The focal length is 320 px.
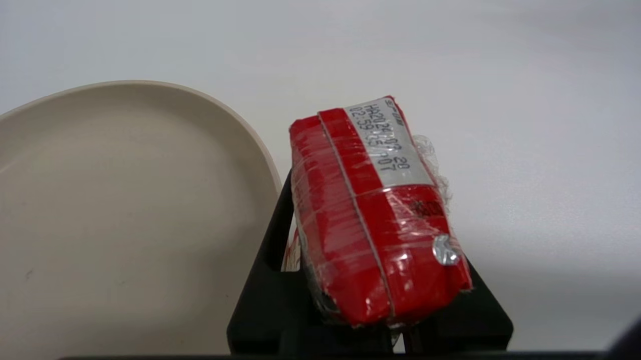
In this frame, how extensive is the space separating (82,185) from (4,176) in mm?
48

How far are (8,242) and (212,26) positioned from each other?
0.694 feet

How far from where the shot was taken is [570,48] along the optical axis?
0.24 m

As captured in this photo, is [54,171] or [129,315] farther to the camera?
[54,171]

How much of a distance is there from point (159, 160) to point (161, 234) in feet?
0.17

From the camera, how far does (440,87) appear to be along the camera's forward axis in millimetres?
228

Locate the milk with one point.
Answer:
[373, 214]

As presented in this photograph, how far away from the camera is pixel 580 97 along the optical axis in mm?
216

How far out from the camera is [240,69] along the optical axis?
0.818 ft

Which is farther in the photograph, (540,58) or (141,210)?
(540,58)

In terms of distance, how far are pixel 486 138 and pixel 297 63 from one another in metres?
0.15

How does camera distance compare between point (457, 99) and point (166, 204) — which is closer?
point (166, 204)

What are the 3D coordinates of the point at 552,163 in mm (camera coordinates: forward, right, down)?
(194, 137, -13)

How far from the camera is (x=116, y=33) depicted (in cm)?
28.2

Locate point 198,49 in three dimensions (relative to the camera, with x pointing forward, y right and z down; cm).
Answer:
(26.4, -10.4, -11.1)

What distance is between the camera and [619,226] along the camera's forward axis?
6.82 inches

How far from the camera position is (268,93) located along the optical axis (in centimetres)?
23.6

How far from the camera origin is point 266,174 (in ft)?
0.60
